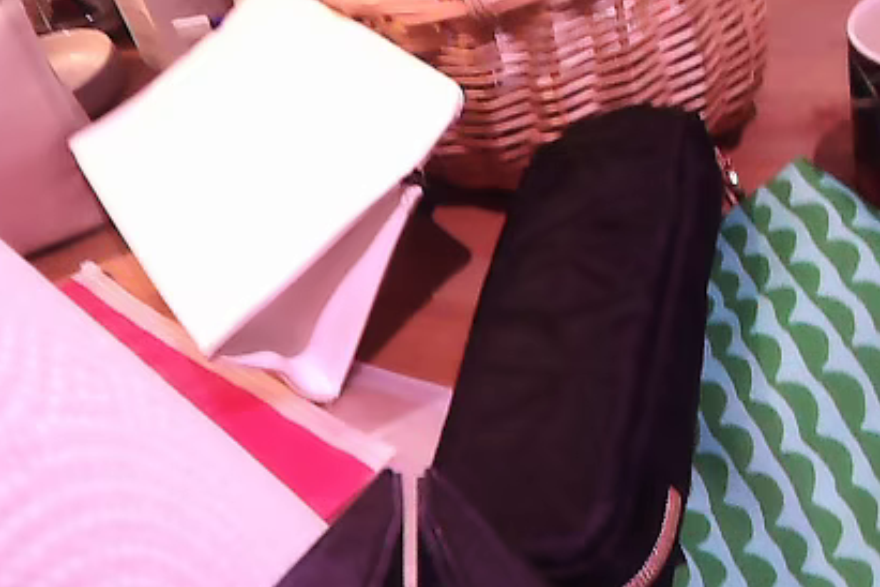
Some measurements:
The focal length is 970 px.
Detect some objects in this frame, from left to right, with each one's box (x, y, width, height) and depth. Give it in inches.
- white bowl: [39, 28, 85, 90]; 28.3 in
- red and white cloth: [60, 264, 334, 259]; 15.3 in

